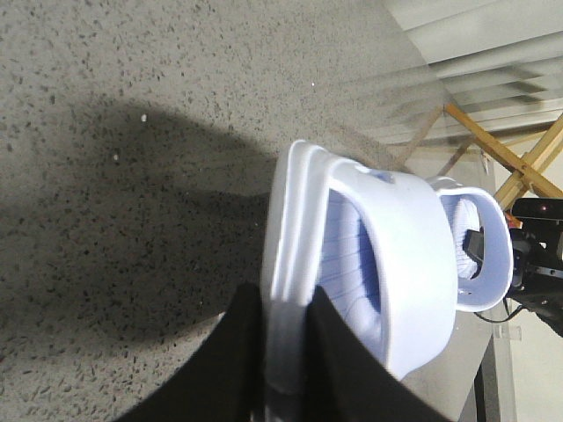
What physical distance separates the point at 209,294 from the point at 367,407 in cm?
17.3

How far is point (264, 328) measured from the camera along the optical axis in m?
0.097

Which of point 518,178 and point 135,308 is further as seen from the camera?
point 518,178

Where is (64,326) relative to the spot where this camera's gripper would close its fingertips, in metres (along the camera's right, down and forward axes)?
(-0.078, 0.015, 0.042)

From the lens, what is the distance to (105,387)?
17.1 cm

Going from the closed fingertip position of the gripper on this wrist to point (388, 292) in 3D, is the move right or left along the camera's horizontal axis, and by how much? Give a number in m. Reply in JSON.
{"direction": "right", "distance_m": 0.036}

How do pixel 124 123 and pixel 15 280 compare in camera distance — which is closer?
pixel 15 280

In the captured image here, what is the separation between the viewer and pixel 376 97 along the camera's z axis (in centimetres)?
51.0

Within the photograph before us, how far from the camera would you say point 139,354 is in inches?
7.36

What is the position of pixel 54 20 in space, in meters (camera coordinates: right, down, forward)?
(-0.085, -0.065, 0.164)

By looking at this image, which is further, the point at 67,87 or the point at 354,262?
the point at 354,262

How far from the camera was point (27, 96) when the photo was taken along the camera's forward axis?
0.153 meters

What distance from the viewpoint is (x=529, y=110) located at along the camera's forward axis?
1239 millimetres

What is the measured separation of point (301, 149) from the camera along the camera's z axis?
5.43 inches

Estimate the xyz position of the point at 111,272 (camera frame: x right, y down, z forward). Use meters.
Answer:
(-0.069, 0.032, 0.177)

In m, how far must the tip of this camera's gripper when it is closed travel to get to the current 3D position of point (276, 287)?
0.021

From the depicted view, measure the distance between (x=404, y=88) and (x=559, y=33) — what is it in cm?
34.0

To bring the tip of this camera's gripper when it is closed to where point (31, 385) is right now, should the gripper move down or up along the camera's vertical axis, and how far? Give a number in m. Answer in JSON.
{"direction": "down", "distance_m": 0.031}

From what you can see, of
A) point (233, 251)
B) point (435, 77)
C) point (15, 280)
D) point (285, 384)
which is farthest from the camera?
point (435, 77)

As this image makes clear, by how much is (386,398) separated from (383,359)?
85 millimetres

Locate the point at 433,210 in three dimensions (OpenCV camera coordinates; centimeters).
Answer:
(6.1, 0.7, 17.5)

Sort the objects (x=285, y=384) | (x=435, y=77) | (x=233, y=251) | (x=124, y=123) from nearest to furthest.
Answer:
(x=285, y=384), (x=124, y=123), (x=233, y=251), (x=435, y=77)

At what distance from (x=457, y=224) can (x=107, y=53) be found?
0.327 m

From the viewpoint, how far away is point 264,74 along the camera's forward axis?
292 millimetres

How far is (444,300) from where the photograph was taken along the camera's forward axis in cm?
16.7

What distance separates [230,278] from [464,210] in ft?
0.814

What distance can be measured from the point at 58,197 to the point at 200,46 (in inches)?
4.63
